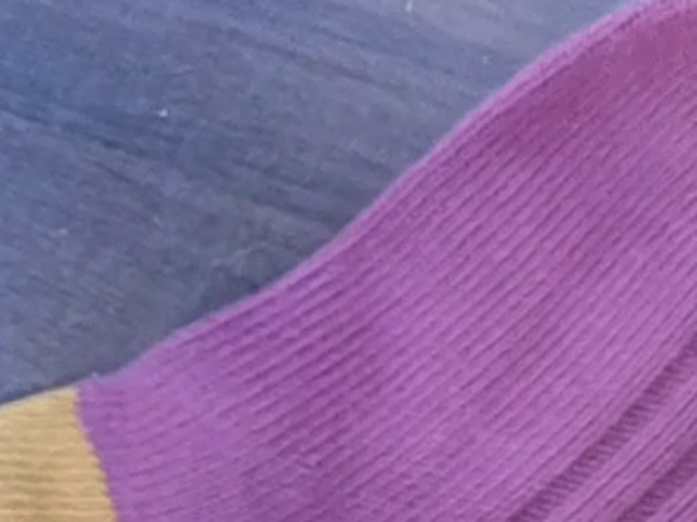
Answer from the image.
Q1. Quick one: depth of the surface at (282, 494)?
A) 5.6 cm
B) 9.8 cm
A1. B

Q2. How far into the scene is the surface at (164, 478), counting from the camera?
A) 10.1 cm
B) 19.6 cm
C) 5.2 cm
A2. A

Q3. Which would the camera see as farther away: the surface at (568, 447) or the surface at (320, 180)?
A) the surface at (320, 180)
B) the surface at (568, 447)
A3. A

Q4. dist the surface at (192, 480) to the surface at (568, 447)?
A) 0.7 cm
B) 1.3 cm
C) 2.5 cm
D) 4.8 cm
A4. D

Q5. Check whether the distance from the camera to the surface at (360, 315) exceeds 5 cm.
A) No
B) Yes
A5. B

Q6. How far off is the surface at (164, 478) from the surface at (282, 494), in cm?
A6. 1.6 cm

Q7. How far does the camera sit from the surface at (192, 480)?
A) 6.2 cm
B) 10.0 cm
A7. B

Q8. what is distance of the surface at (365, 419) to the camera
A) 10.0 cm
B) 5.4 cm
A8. A

